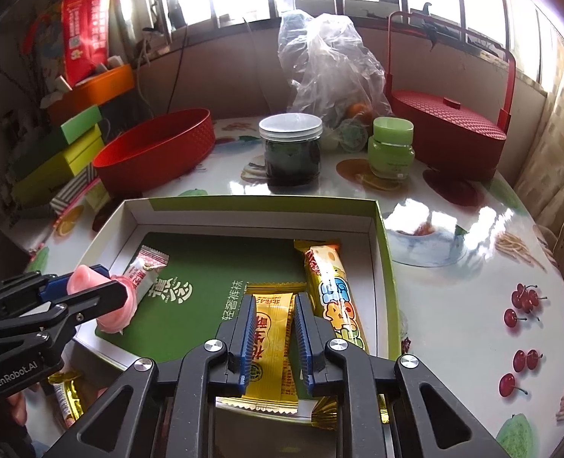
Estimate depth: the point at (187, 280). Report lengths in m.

0.171 metres

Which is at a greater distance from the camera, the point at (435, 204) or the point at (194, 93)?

the point at (194, 93)

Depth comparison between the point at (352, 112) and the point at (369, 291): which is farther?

the point at (352, 112)

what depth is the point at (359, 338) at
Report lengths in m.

0.103 metres

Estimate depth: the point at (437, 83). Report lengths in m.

0.342 metres

